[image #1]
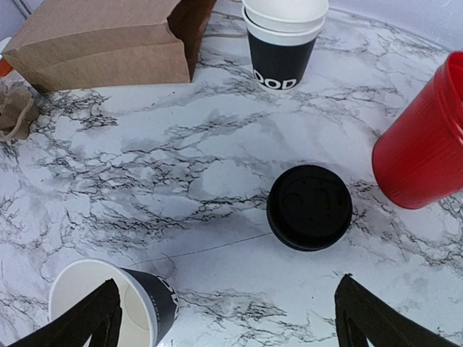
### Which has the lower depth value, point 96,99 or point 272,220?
point 272,220

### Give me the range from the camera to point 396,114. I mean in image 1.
roughly 28.2 centimeters

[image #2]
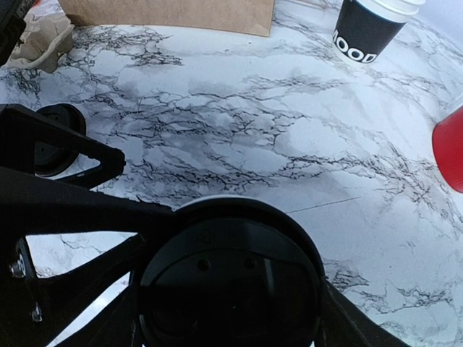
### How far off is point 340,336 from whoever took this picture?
roughly 6.7 centimeters

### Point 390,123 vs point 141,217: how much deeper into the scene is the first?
roughly 16.7 centimeters

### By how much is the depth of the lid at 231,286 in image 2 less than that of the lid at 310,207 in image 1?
13.8 centimeters

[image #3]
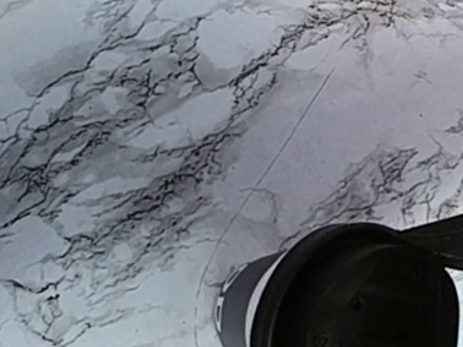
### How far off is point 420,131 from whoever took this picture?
roughly 35.3 centimeters

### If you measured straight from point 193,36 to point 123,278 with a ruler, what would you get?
roughly 16.0 centimeters

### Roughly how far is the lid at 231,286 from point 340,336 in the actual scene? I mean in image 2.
roughly 4.5 centimeters

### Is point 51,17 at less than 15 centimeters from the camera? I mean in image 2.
no

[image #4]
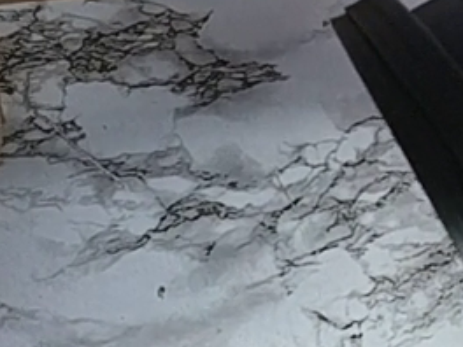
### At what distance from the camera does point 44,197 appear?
roughly 26.1 centimeters

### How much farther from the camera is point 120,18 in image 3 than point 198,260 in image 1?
5.7 centimeters

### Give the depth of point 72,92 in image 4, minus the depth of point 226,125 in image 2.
4.0 centimeters

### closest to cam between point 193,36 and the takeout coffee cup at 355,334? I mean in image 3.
the takeout coffee cup at 355,334

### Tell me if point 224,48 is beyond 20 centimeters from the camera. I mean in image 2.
yes

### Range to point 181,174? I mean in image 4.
roughly 28.9 centimeters

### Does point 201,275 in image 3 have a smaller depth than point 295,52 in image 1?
no

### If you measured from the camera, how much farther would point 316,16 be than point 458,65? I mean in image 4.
roughly 27.5 centimeters

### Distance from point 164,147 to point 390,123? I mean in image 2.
roughly 26.0 centimeters

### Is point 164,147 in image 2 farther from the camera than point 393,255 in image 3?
yes

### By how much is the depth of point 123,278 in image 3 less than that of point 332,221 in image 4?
4.6 centimeters

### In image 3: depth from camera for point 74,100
roughly 27.7 centimeters

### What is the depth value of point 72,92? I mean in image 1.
roughly 34.9 centimeters

